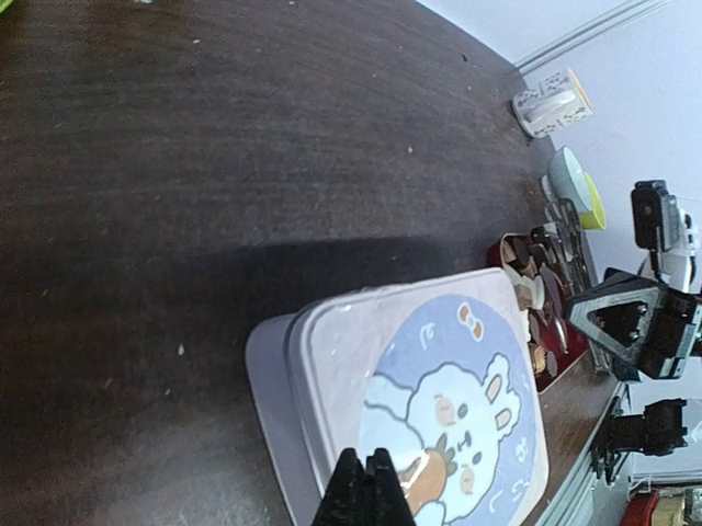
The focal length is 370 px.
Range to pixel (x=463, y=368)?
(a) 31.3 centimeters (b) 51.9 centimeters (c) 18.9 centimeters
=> c
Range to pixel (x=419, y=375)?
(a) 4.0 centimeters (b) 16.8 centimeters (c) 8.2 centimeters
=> b
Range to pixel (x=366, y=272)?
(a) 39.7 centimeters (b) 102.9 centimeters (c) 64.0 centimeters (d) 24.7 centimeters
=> d
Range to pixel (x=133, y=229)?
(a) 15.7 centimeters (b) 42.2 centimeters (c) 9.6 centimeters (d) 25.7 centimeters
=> a
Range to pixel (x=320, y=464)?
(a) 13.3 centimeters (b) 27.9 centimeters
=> a
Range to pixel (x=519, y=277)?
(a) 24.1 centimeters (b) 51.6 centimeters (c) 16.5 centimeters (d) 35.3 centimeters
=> d
